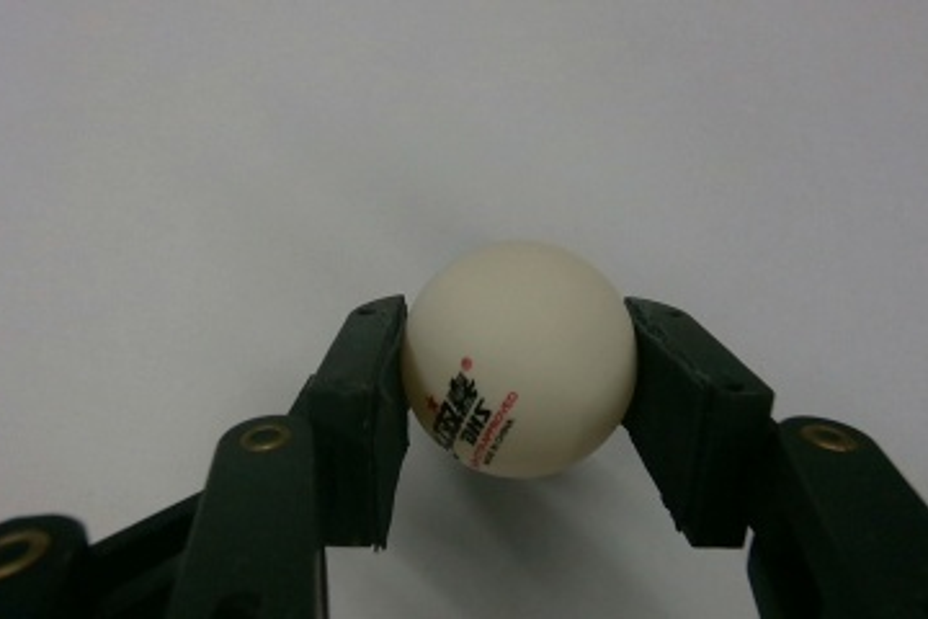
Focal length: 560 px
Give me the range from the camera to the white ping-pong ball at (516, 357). Looks like 6.8 cm.
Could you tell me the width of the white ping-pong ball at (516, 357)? Something like 3.2 cm.
